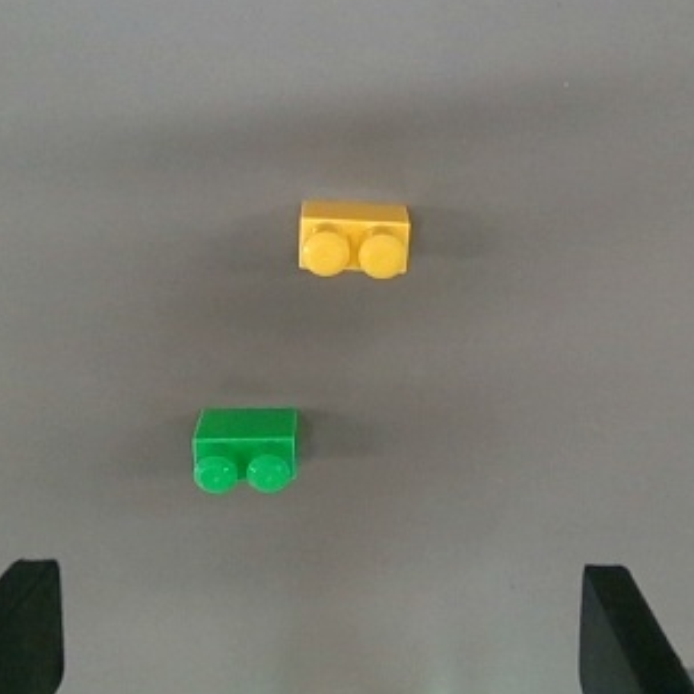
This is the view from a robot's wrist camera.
Q: In a y-up frame laid over the photo, is the y component of the offset vector from the yellow block at column 352, row 238 toward the green two-stud brick at column 245, row 450 negative or positive?
A: Negative
Q: If something is placed just right of the green two-stud brick at column 245, row 450 in the picture, is it on the side of the green two-stud brick at column 245, row 450 that faces the yellow block at column 352, row 238?
A: Yes
Q: If you traced a finger across the picture starting from its right side, would it hit the green two-stud brick at column 245, row 450 after the yellow block at column 352, row 238?
A: Yes
